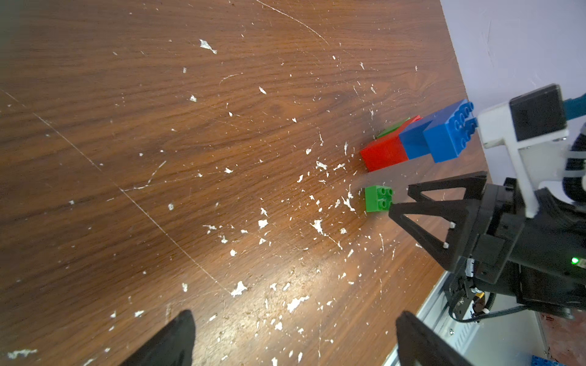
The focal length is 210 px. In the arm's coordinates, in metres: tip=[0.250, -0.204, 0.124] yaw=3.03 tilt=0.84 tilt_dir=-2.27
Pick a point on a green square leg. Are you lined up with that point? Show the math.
Green square leg: pixel (377, 193)
Going straight down, the gripper lands at: (231, 272)
Offset right in the image ≈ 0.183 m
Offset up in the image ≈ 0.081 m
Image right, in the arm's axes = (cos(yaw), sin(yaw)) = (cos(3.03), sin(3.03)) = (-0.994, 0.111)
Image up, in the arm's axes = (-sin(yaw), cos(yaw)) = (-0.111, -0.994)
Move = offset right × image right + offset up × image up = 0.183 × (-0.994, 0.111) + 0.081 × (-0.111, -0.994) = (-0.191, -0.060) m
Target = tip + move = (0.250, -0.204) + (-0.191, -0.060) = (0.059, -0.264) m
Distance to move = √((-0.191)² + (-0.060)²) = 0.200 m
Lined up (within 0.02 m)? 0.200 ≥ 0.02, so no
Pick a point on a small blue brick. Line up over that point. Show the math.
Small blue brick: pixel (448, 132)
Going straight down, the gripper lands at: (231, 272)
Offset right in the image ≈ 0.154 m
Offset up in the image ≈ 0.115 m
Image right, in the arm's axes = (cos(yaw), sin(yaw)) = (cos(3.03), sin(3.03)) = (-0.994, 0.111)
Image up, in the arm's axes = (-sin(yaw), cos(yaw)) = (-0.111, -0.994)
Move = offset right × image right + offset up × image up = 0.154 × (-0.994, 0.111) + 0.115 × (-0.111, -0.994) = (-0.166, -0.097) m
Target = tip + move = (0.250, -0.204) + (-0.166, -0.097) = (0.084, -0.301) m
Distance to move = √((-0.166)² + (-0.097)²) = 0.192 m
Already lined up (within 0.02 m)? 0.192 ≥ 0.02, so no
